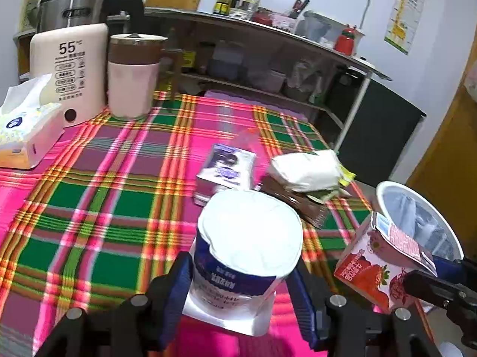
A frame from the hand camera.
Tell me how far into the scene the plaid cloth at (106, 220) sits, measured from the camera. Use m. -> Roughly 0.182 m.
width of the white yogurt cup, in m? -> Best guess: 0.042 m.
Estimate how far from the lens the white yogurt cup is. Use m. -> Roughly 0.092 m.
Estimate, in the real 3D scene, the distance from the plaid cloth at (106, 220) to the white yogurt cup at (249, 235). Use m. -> Somewhere around 0.152 m.
